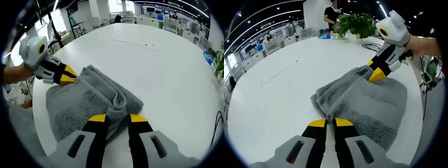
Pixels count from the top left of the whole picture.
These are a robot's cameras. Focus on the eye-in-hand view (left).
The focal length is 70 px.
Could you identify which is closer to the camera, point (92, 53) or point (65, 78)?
point (65, 78)

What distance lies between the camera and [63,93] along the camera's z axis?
0.148 meters

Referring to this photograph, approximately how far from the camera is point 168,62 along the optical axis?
0.206 metres

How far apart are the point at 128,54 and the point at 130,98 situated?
0.182m

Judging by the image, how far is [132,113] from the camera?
0.120 metres

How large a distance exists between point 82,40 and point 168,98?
2.073ft

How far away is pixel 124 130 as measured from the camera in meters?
0.114

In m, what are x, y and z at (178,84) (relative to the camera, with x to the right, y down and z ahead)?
(0.175, 0.009, 0.150)

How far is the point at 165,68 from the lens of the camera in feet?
0.625

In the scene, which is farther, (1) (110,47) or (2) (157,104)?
(1) (110,47)

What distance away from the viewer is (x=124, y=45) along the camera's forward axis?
306mm

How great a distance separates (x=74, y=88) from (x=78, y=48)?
33.6cm

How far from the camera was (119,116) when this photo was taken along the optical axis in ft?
0.348

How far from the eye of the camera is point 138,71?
0.196 meters

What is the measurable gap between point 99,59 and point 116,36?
259mm

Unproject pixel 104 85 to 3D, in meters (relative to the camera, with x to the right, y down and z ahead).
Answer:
(-0.022, 0.007, 0.150)

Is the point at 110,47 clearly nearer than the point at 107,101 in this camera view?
No
